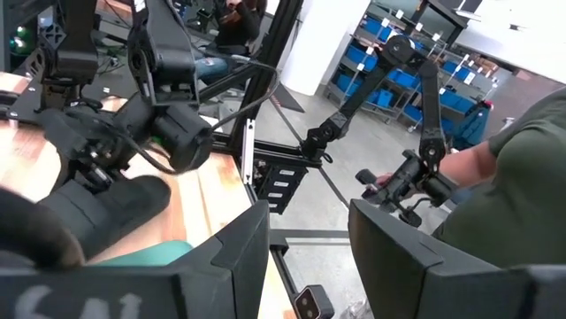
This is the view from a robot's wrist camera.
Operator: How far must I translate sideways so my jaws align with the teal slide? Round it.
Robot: Left: 0.18 m
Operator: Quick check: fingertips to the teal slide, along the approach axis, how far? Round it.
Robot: About 0.23 m
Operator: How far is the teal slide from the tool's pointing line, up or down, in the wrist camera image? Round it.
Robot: Down: 0.20 m
